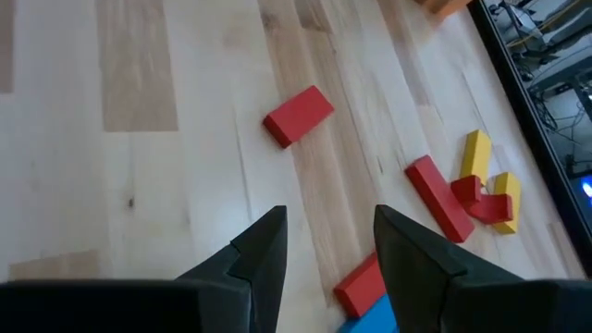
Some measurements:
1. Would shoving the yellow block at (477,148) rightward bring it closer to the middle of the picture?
no
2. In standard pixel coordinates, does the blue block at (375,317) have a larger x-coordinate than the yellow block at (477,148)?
no
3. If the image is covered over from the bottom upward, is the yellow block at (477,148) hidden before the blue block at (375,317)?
no
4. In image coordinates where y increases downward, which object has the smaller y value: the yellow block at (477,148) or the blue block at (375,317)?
the yellow block
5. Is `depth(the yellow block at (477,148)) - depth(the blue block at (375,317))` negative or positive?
positive
